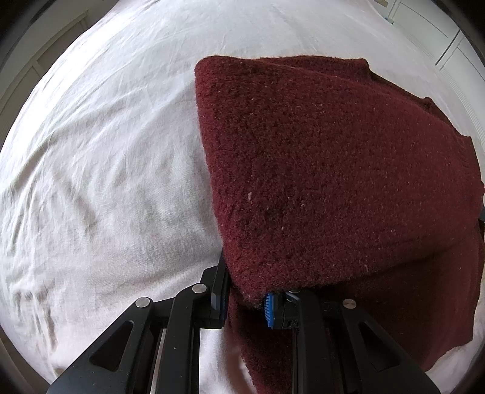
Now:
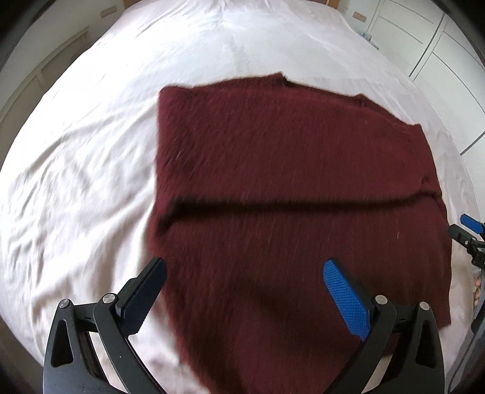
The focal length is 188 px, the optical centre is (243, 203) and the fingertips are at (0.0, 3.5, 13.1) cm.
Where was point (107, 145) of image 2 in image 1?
[117, 149]
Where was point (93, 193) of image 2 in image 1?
[106, 237]
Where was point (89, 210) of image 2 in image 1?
[108, 269]
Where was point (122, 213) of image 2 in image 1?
[168, 282]
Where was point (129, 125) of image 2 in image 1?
[153, 113]
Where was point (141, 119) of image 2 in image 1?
[174, 104]
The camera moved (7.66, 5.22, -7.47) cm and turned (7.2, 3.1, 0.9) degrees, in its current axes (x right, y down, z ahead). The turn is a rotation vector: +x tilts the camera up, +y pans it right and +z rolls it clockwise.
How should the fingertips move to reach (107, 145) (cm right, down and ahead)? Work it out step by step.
In image 1: (117, 149)
Lens distortion: too large to triangulate
Depth ≈ 20.0 cm
Right of the camera ≈ -18.8 cm
Down from the camera ≈ -8.0 cm
From the fingertips = (right, down, depth) − fingertips = (-18.8, -8.0, 20.0) − (0.0, 3.5, 13.1) = (-18.8, -11.5, 6.9) cm
Would the fingertips close on that exact spot? no
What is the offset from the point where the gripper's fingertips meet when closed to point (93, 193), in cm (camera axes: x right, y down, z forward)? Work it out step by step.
In image 1: (106, 237)
Lens distortion: too large to triangulate
Depth ≈ 17.3 cm
Right of the camera ≈ -18.2 cm
Down from the camera ≈ -1.1 cm
From the fingertips = (right, down, depth) − fingertips = (-18.2, -1.1, 17.3) − (0.0, 3.5, 13.1) = (-18.2, -4.6, 4.2) cm
Would the fingertips close on that exact spot? no
